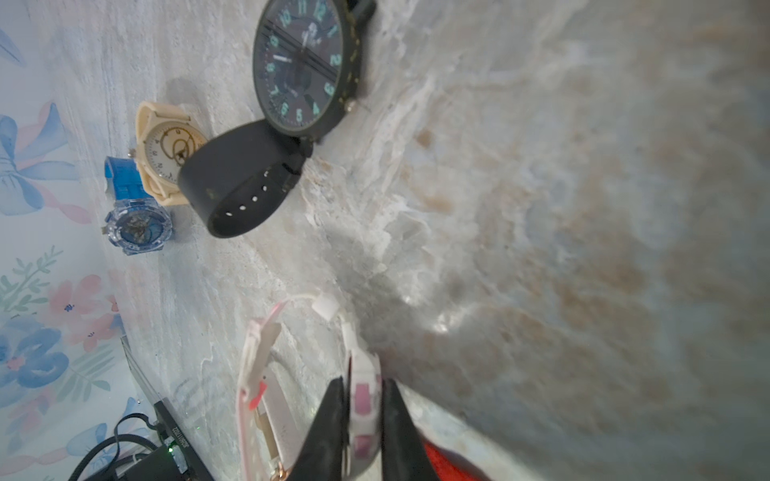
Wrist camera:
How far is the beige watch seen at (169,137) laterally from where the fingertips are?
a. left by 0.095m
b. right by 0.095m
a.
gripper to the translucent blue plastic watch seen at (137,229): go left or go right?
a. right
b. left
b.
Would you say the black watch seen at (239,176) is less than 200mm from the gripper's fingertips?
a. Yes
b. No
a.
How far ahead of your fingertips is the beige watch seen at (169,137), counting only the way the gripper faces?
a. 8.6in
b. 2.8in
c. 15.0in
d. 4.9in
b.
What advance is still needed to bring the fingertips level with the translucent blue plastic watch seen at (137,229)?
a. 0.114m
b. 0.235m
a.
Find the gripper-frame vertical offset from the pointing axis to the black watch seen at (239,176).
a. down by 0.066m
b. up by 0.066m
b.
